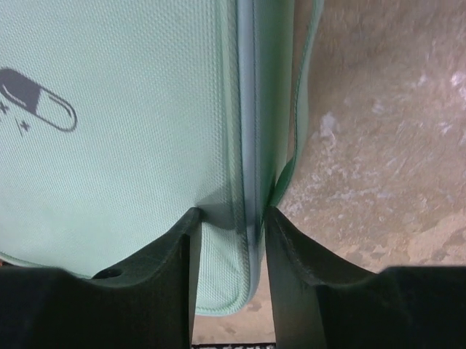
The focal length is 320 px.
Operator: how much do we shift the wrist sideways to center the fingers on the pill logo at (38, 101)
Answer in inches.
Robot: 3.4 to the left
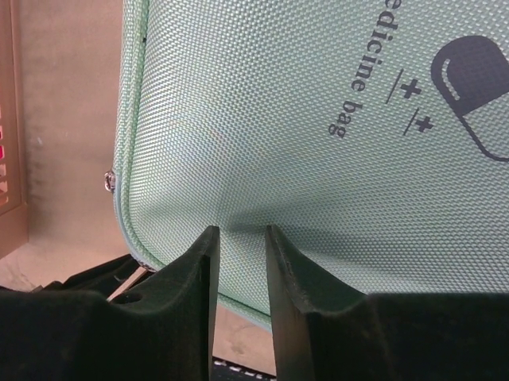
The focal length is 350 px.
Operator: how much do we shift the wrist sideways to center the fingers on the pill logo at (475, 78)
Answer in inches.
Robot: 2.6 to the right
